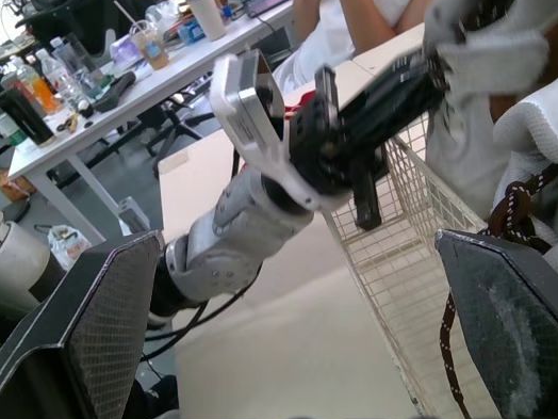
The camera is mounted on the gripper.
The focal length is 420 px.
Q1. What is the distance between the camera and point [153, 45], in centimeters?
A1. about 133.6 cm

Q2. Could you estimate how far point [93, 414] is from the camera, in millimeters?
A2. about 65 mm

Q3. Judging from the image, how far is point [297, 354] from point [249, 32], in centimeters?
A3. about 116.1 cm

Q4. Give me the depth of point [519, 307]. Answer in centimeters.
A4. about 6.9 cm

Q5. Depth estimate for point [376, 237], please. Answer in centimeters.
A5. about 41.9 cm

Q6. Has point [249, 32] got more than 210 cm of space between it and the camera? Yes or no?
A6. no

